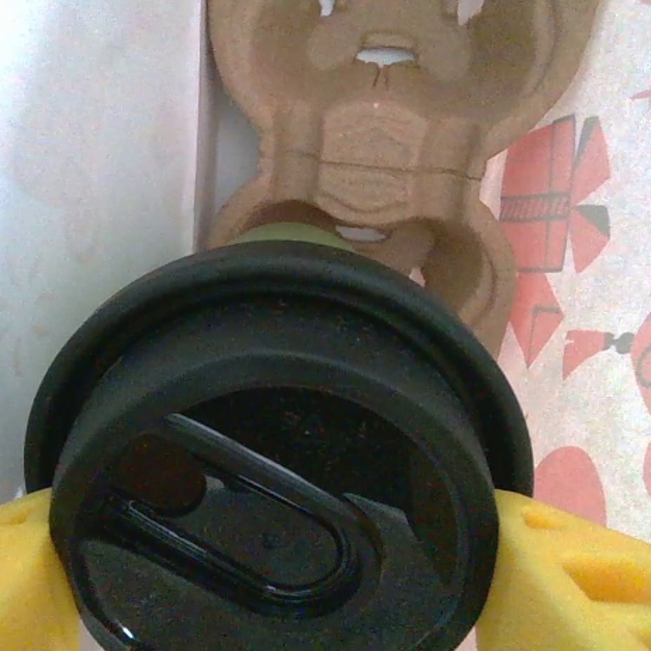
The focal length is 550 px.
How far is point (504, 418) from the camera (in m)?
0.087
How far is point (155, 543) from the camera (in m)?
0.081
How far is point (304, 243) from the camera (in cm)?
8.7
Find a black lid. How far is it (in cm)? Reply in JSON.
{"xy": [272, 436], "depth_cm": 7.6}
